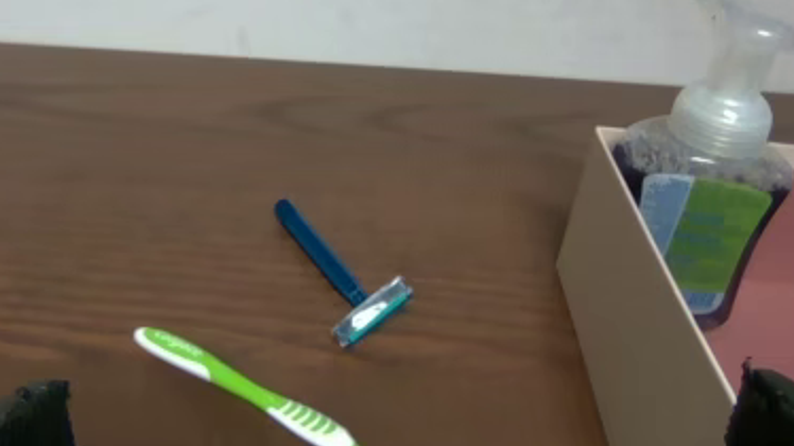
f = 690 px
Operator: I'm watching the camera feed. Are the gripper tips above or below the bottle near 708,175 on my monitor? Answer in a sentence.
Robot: The gripper tips appear below the bottle near 708,175 in the picture.
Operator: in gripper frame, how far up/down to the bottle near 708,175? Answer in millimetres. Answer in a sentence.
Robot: The up/down offset of the bottle near 708,175 from the tool axis, in the gripper frame, is 65 millimetres down.
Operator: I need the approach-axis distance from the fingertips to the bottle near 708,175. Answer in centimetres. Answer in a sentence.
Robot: Along where the gripper points, the separation between its tips and the bottle near 708,175 is 20.2 centimetres.
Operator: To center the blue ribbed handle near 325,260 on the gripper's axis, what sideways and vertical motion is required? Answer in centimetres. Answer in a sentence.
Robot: To line the gripper up with the blue ribbed handle near 325,260 in its own frame, it should move 3.4 centimetres left and 13.4 centimetres down.
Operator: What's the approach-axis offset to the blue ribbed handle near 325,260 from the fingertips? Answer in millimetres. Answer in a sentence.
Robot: The axial distance from the jaws to the blue ribbed handle near 325,260 is 239 millimetres.
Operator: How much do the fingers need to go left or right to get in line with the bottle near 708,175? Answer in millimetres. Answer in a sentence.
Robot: With respect to the gripper tips, the lateral displacement of the bottle near 708,175 is 141 millimetres right.
